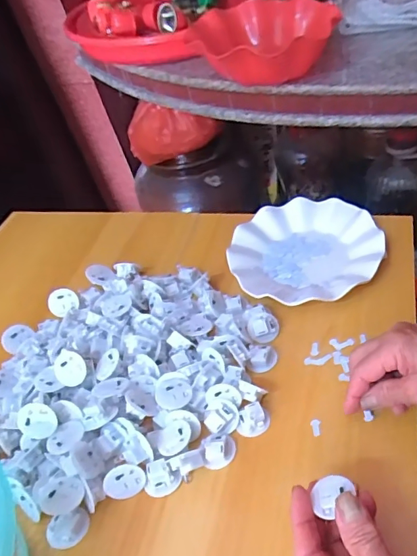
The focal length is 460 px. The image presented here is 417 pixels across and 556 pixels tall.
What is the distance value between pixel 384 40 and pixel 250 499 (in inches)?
30.56

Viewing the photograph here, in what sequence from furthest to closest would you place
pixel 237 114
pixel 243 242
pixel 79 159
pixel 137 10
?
pixel 79 159 → pixel 137 10 → pixel 237 114 → pixel 243 242

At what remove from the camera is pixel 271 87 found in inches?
28.67

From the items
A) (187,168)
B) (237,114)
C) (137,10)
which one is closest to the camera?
(237,114)

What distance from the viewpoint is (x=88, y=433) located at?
1.367ft

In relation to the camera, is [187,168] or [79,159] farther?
[79,159]

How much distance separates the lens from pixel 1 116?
49.17 inches

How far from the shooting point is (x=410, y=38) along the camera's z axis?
776 millimetres

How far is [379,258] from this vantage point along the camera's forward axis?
50.2 centimetres

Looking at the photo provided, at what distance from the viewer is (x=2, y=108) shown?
1.231m

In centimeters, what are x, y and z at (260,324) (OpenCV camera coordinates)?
(5.8, 5.1, 47.1)

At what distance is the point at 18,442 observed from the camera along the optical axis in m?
0.449

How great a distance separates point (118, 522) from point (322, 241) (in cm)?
38.8

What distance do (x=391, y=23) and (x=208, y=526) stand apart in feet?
2.733

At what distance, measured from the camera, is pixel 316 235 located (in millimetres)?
585

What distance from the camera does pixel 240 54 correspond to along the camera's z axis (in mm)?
670

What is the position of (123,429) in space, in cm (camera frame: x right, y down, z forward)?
(-7.1, 13.8, 41.4)

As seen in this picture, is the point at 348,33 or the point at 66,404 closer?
the point at 66,404

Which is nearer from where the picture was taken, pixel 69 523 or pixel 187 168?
pixel 69 523

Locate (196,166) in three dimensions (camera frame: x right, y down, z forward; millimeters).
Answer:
(-13, -245, 1118)

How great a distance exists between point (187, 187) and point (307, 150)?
35.5 cm

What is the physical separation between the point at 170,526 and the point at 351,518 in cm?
16.0

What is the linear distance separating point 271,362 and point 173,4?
70.5 centimetres
